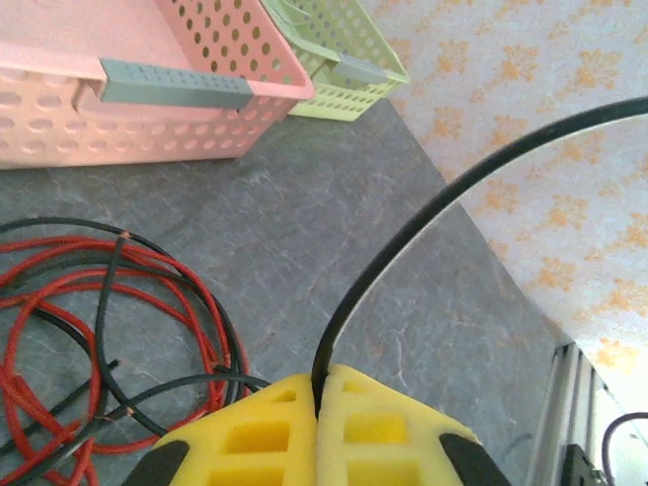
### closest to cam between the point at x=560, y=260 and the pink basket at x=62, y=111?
the pink basket at x=62, y=111

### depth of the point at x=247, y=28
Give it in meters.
0.288 meters

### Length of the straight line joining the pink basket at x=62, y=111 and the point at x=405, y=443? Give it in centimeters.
19.0 centimeters

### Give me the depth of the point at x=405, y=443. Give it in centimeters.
6.7 centimeters

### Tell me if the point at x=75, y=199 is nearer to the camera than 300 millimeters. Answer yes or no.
yes

